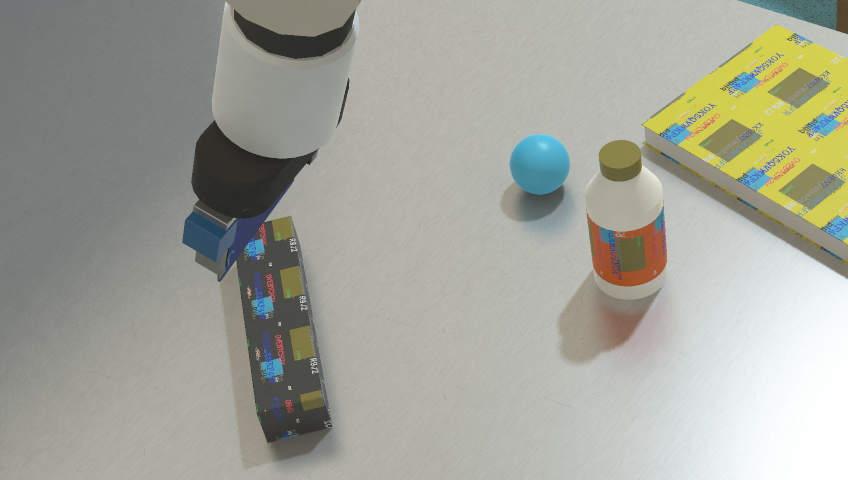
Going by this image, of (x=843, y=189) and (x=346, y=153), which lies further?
(x=346, y=153)

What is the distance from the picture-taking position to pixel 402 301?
1234 millimetres

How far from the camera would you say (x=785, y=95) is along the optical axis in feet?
4.260

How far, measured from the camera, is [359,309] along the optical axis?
1235 millimetres

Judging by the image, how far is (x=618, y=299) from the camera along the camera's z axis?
1.200m

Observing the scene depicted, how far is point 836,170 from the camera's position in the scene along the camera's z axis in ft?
4.032

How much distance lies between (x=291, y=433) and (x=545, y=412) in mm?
185

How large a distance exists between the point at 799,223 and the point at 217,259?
1.683 ft

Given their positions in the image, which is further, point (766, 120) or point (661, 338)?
point (766, 120)

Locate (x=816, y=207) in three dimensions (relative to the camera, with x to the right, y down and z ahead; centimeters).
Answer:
(29.9, -2.5, 120.5)

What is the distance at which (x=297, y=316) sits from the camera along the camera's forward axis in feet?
3.906

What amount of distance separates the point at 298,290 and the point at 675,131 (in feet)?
1.103

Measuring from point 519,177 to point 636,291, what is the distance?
0.145 m

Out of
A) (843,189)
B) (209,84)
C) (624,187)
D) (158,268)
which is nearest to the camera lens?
(624,187)

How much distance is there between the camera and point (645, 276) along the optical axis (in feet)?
3.877

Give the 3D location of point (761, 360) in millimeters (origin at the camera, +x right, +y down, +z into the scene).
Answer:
(243, 87, 1137)

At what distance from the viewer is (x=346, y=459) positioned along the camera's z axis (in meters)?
1.134
